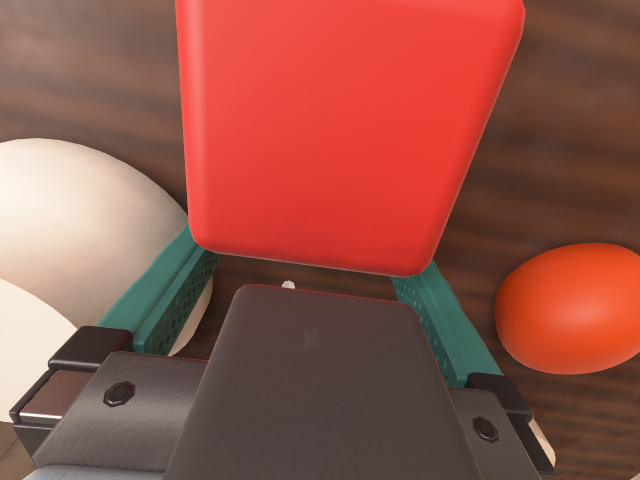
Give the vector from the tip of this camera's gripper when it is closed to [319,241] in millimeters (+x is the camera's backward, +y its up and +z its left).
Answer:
(90, -10, -4)

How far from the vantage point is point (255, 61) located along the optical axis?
5.8 cm

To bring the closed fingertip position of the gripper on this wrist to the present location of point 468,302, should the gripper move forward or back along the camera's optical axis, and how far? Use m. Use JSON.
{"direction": "forward", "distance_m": 0.033}

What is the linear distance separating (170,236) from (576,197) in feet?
0.717

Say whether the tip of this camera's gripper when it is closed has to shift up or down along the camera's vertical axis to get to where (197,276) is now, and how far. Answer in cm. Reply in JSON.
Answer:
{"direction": "down", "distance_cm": 2.3}

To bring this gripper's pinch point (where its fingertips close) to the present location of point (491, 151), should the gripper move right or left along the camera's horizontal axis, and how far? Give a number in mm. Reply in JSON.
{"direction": "right", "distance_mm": 92}

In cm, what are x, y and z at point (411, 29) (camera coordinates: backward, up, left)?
(-5.6, 3.9, -1.7)

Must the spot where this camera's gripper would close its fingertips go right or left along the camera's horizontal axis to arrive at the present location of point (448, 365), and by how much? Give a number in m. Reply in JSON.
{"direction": "right", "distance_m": 0.041}

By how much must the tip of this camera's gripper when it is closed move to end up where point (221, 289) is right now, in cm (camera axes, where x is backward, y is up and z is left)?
(-2.8, -4.2, 6.0)

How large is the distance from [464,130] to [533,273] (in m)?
0.154

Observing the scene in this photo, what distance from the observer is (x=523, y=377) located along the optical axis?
23.8 cm

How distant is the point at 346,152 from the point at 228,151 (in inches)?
1.04

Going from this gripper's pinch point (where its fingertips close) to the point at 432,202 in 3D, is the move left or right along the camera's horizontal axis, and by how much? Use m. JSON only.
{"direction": "right", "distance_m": 0.032}

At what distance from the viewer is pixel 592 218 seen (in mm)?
171

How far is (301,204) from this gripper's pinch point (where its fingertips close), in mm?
95

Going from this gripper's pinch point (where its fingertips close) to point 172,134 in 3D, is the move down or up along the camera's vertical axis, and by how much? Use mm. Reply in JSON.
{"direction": "up", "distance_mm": 43}

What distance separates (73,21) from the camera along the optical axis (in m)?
0.127

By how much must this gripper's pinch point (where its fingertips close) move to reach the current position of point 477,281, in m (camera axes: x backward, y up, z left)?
(-0.024, -0.037, -0.106)

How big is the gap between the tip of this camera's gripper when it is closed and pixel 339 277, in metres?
0.044

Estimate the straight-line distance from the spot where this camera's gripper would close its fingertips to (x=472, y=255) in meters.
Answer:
0.100
